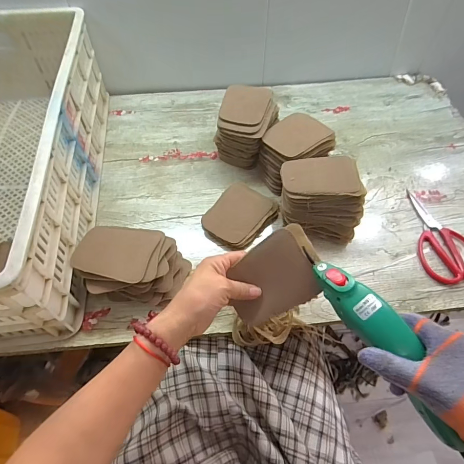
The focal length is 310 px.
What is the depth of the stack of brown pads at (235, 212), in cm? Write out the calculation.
Edge pixels: (260, 192), (217, 241)
Real size ~ 11.4 cm
Size in the image = sqrt((260 - 217)**2 + (241 - 192)**2) = 65 px
Distance from the camera = focal length * real size / size in the image = 310 * 11.4 / 65 = 54.4 cm
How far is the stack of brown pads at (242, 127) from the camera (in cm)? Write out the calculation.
Edge pixels: (246, 85), (246, 169)
Real size ~ 16.7 cm
Size in the image = 169 - 85 = 84 px
Distance from the camera = focal length * real size / size in the image = 310 * 16.7 / 84 = 61.6 cm
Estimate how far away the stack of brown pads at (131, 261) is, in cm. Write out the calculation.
Edge pixels: (71, 256), (190, 271)
Real size ~ 18.1 cm
Size in the image = sqrt((190 - 71)**2 + (271 - 256)**2) = 120 px
Distance from the camera = focal length * real size / size in the image = 310 * 18.1 / 120 = 46.8 cm
